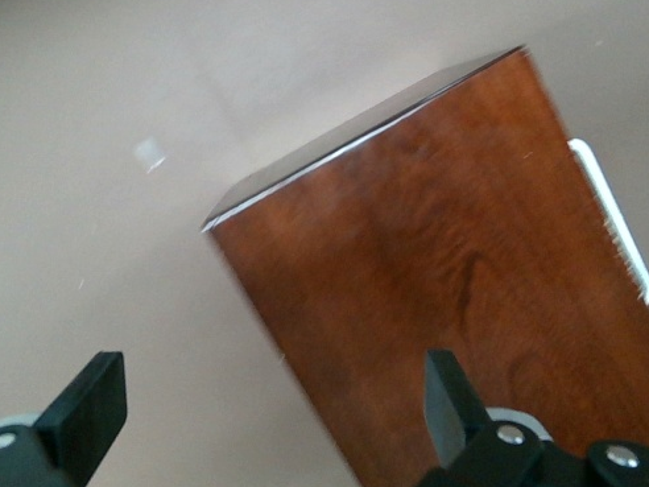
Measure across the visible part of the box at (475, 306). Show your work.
Real size ≈ 25.2 cm
Endpoints: (304, 390), (614, 239)
Apparent size = √((614 − 304)² + (390 − 239)²) = 345 px
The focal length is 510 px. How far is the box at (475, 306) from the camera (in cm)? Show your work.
Distance from the camera = focal length × real size ÷ apparent size = 510 × 25.2 ÷ 345 = 37.3 cm
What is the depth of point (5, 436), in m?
0.110
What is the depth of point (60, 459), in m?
0.121
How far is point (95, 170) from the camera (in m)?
0.556
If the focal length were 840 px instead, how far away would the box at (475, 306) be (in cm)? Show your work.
Distance from the camera = focal length × real size ÷ apparent size = 840 × 25.2 ÷ 345 = 61.4 cm
